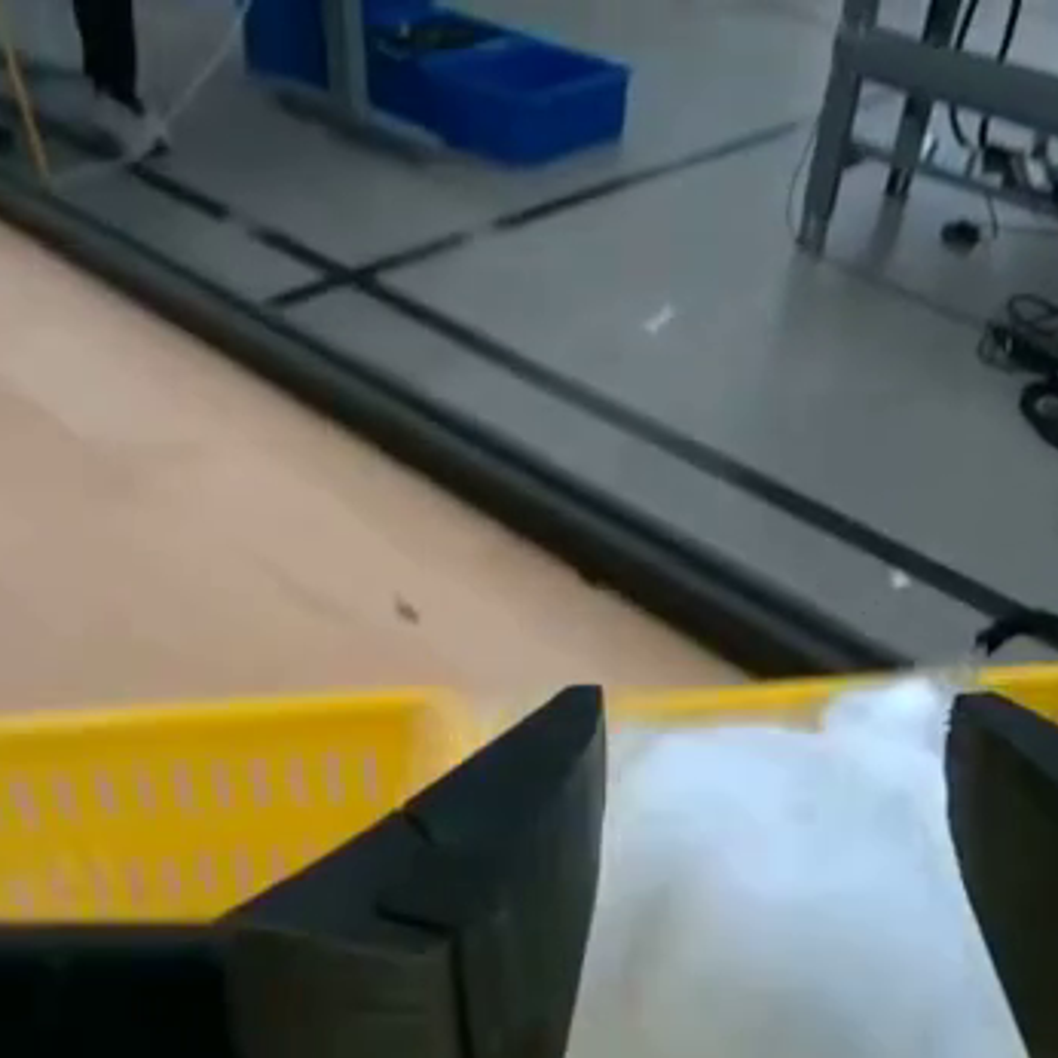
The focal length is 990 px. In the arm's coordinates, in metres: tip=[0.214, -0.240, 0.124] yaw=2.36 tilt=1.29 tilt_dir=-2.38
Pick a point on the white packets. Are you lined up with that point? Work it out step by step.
White packets: pixel (793, 891)
Spot straight below the gripper: (692, 1054)
Gap right in the image ≈ 0.016 m
Gap up in the image ≈ 0.023 m
Image right, in the arm's axes = (cos(yaw), sin(yaw)) = (cos(2.36), sin(2.36)) = (-0.710, 0.704)
Image up, in the arm's axes = (-sin(yaw), cos(yaw)) = (-0.704, -0.710)
Move = gap right × image right + gap up × image up = 0.016 × (-0.710, 0.704) + 0.023 × (-0.704, -0.710) = (-0.028, -0.005) m
Goal = tip + move = (0.214, -0.240) + (-0.028, -0.005) = (0.186, -0.245) m
Distance to move = √((-0.028)² + (-0.005)²) = 0.028 m
Lined up (within 0.02 m)? 0.028 ≥ 0.02, so no
